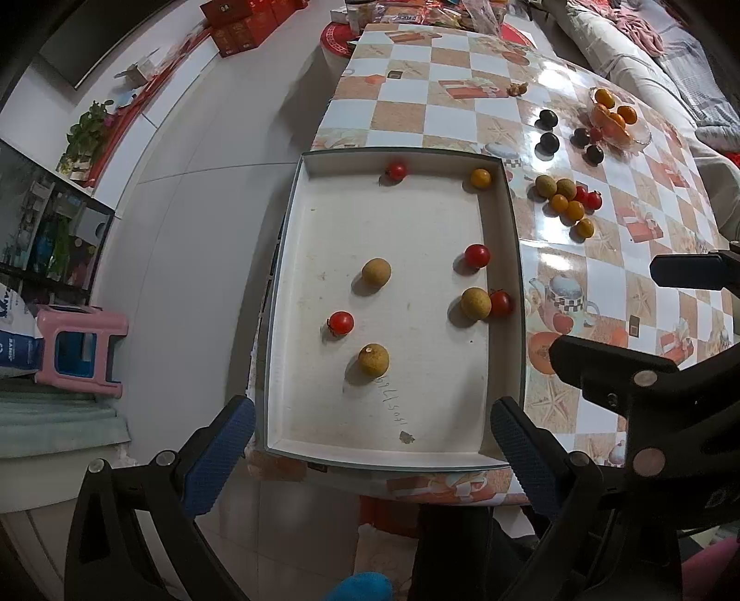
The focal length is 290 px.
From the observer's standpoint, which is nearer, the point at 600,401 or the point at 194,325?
the point at 600,401

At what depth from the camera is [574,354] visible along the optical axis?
0.265 feet

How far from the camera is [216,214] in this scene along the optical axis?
0.966 meters

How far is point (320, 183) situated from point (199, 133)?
142.3 centimetres

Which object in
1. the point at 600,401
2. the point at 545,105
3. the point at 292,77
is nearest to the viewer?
the point at 600,401

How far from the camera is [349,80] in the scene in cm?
32.0

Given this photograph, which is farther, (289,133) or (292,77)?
(292,77)

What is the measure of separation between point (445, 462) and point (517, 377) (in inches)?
3.64

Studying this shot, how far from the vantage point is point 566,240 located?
0.840 ft

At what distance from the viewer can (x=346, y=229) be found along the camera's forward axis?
0.274m

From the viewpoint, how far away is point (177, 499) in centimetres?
4.8

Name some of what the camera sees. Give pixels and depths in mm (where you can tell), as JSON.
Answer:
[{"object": "shallow white box tray", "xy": [295, 301], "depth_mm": 265}, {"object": "checkered table", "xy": [462, 116], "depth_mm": 293}, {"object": "pink stool", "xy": [80, 352]}]

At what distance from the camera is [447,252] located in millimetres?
260

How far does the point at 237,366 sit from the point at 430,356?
81.7 centimetres

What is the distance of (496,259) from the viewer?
255 mm

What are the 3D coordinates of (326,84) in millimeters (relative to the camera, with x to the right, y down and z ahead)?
(-226, -1131, 1047)

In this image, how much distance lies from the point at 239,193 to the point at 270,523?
124.7cm

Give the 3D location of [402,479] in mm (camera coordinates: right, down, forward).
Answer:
(27, 151, 232)
